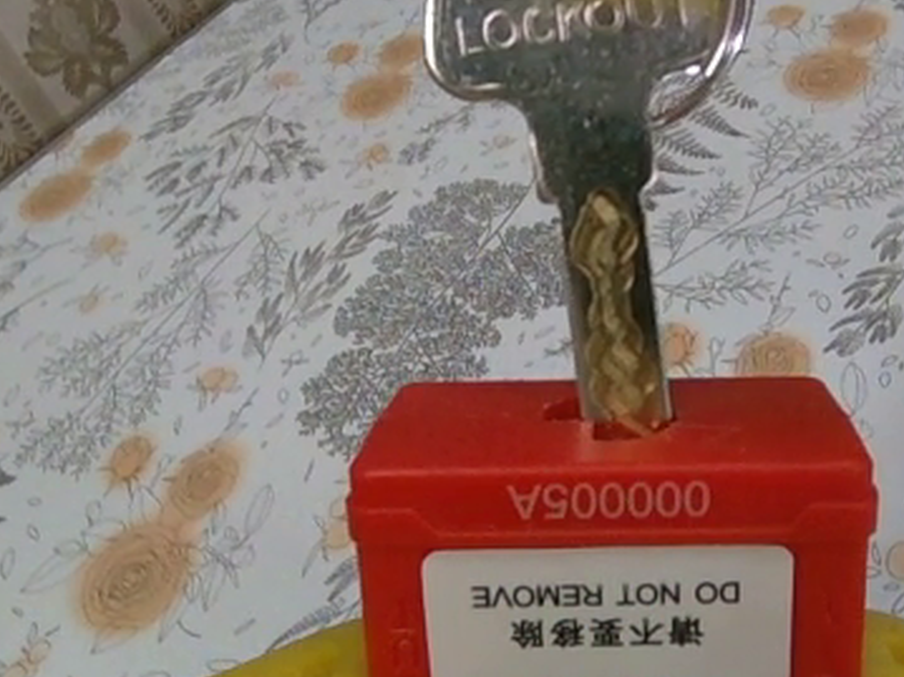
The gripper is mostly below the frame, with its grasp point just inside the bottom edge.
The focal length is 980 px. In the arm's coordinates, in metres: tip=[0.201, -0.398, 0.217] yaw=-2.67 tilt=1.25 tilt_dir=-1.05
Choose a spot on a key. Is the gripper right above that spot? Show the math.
Key: at (598, 36)
Where the gripper would land: (611, 667)
Offset right in the image ~ 0.010 m
Offset up in the image ~ 0.025 m
Image right, in the arm's axes = (cos(yaw), sin(yaw)) = (cos(-2.67), sin(-2.67)) = (-0.891, -0.454)
Image up, in the arm's axes = (-sin(yaw), cos(yaw)) = (0.454, -0.891)
Move = offset right * image right + offset up * image up = 0.010 * (-0.891, -0.454) + 0.025 * (0.454, -0.891) = (0.002, -0.027) m
New position = tip + move = (0.201, -0.398) + (0.002, -0.027) = (0.203, -0.425) m
Distance to move = sqrt(0.002**2 + (-0.027)**2) = 0.027 m
Lined up (within 0.02 m)? 0.027 >= 0.02, so no
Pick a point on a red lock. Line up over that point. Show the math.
Red lock: at (615, 627)
Where the gripper would land: (611, 667)
Offset right in the image ~ 0.004 m
Offset up in the image ~ -0.007 m (as if seen from straight overhead; perspective puts the point's pixel above the landing spot)
Image right, in the arm's axes = (cos(yaw), sin(yaw)) = (cos(-2.67), sin(-2.67)) = (-0.891, -0.454)
Image up, in the arm's axes = (-sin(yaw), cos(yaw)) = (0.454, -0.891)
Move = offset right * image right + offset up * image up = 0.004 * (-0.891, -0.454) + (-0.007) * (0.454, -0.891) = (-0.007, 0.004) m
New position = tip + move = (0.201, -0.398) + (-0.007, 0.004) = (0.194, -0.394) m
Distance to move = sqrt((-0.007)**2 + 0.004**2) = 0.008 m
Lined up to begin with (within 0.02 m)? 0.008 < 0.02, so yes
